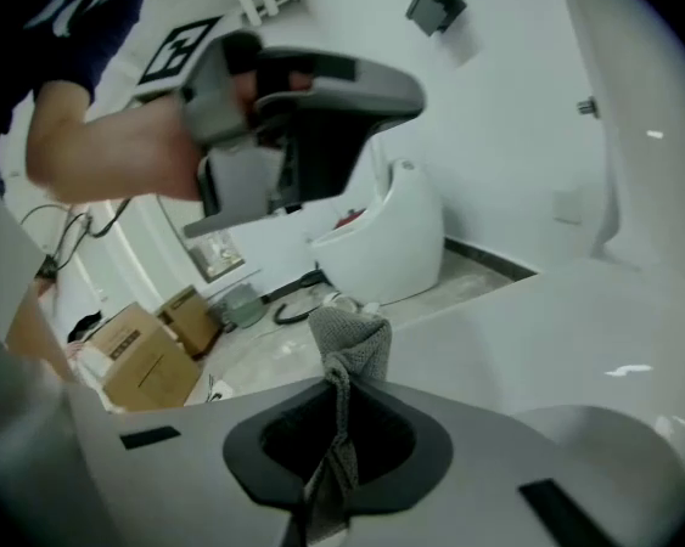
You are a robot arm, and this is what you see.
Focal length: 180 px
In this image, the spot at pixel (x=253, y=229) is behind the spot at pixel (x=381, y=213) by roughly 0.87 metres.
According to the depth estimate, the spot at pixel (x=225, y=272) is 1.76 metres from the camera.
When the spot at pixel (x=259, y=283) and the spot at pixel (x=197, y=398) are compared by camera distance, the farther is the spot at pixel (x=259, y=283).
